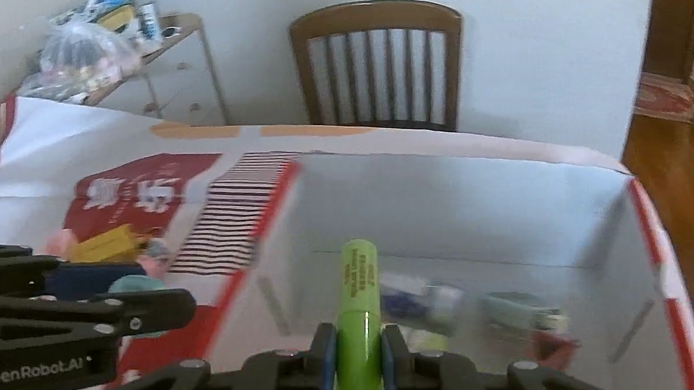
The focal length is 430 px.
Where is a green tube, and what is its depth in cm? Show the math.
Position in the image: (357, 320)
Edge pixels: (337, 330), (379, 330)
Size in pixels = 379 - 337 = 42 px
Physical size: about 1.4 cm
Distance = focal length * physical size / size in pixels = 430 * 1.4 / 42 = 14.3 cm
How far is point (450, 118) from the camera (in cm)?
116.3
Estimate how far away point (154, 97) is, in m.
0.99
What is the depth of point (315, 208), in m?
0.37
